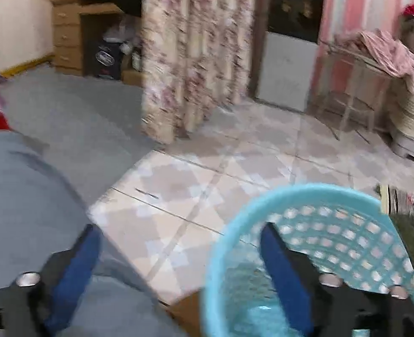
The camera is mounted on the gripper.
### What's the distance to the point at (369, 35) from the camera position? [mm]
Somewhere near 1102 mm.

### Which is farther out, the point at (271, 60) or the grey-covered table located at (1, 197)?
The point at (271, 60).

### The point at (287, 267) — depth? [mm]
The depth is 89 mm.

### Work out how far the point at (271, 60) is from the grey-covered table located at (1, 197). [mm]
Looks like 1685 mm.

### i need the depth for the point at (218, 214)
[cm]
Estimated at 91.4 cm.

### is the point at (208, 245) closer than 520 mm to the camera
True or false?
False

